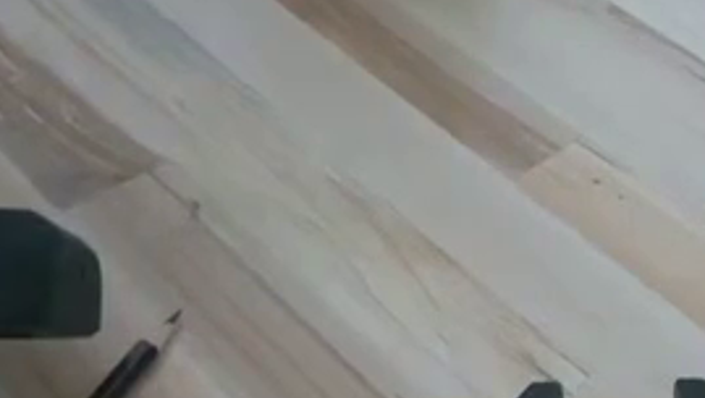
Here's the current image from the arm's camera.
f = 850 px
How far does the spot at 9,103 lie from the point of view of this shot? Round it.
35cm
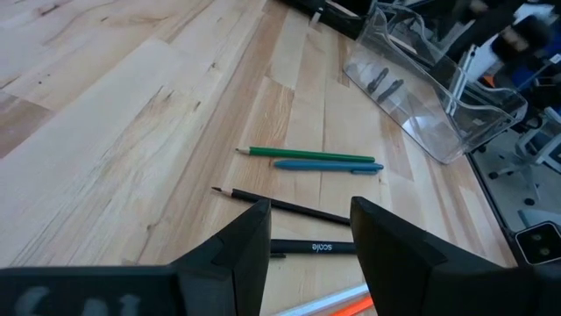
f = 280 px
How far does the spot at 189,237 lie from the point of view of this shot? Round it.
19cm
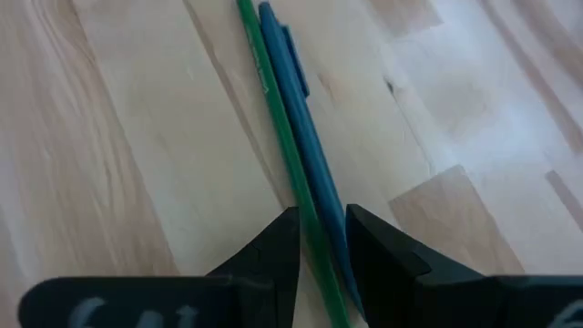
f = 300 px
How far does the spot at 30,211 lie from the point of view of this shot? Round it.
10cm
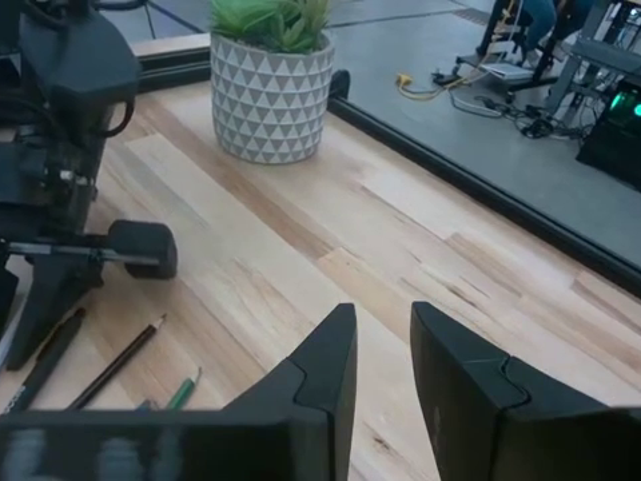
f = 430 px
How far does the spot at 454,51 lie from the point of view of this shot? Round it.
389cm
